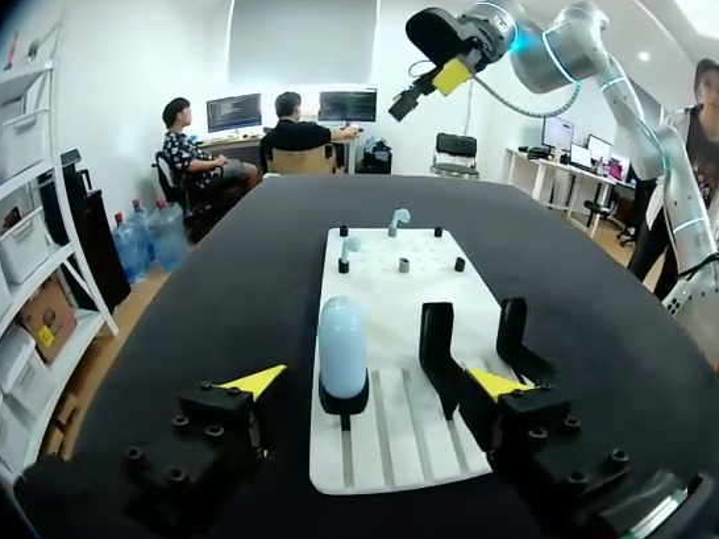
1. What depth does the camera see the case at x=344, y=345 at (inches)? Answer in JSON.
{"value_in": 5.1}
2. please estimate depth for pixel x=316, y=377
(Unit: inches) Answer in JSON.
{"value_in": 6.6}
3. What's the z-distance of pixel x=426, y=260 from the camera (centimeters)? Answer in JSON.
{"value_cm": 29.6}
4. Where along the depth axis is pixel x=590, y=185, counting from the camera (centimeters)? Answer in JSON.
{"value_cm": 254.5}
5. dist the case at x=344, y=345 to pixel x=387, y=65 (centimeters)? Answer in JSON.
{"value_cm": 288.9}
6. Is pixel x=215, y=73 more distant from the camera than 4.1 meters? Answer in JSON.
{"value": false}
